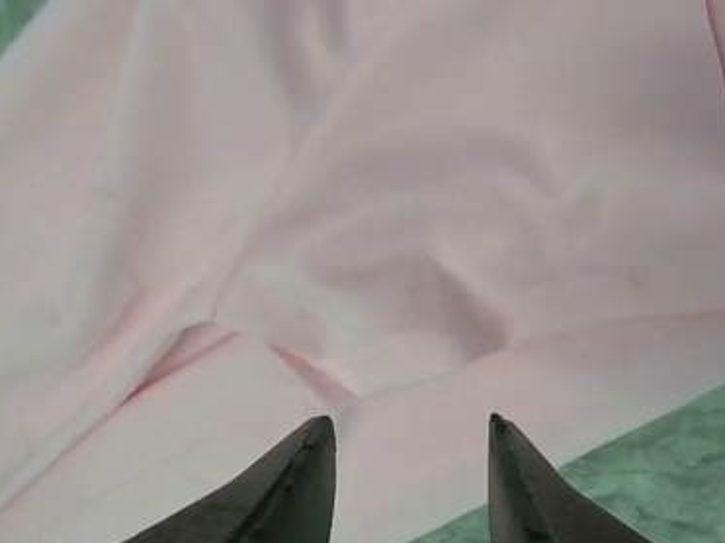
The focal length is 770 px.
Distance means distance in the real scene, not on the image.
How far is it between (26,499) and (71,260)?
0.13 metres

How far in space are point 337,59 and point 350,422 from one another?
5.00 inches

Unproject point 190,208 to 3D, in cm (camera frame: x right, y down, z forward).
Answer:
(-5.7, -2.1, 26.6)

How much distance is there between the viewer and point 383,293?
25.6cm

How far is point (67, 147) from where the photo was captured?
27.1cm

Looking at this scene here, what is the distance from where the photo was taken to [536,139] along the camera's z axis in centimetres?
22.1

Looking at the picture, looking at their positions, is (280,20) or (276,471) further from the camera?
(280,20)

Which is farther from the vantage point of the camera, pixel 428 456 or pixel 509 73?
pixel 428 456

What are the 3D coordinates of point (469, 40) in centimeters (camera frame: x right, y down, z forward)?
(3.0, -6.4, 21.6)

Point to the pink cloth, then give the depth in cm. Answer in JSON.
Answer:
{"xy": [440, 168], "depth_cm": 23.4}

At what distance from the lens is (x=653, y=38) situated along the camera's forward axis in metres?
0.20

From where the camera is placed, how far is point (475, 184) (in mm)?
232

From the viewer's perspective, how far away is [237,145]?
25.1cm

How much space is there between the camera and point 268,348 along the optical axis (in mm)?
279

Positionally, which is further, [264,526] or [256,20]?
[256,20]

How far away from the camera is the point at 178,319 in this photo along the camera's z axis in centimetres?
28.6

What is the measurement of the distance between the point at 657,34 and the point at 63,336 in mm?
237

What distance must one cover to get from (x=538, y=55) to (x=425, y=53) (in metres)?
0.03
